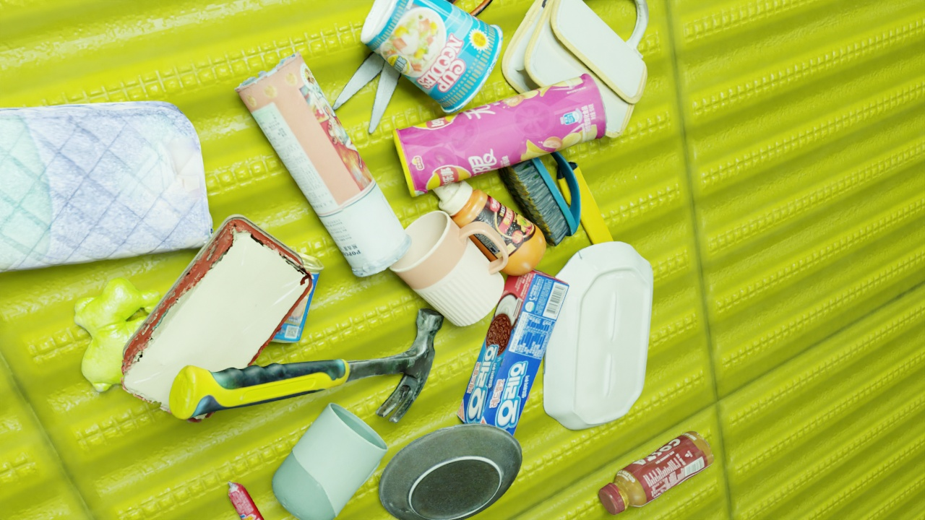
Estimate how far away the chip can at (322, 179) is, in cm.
64.6
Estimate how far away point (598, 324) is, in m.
0.85
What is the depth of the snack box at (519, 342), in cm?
79.8
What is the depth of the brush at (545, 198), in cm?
76.4
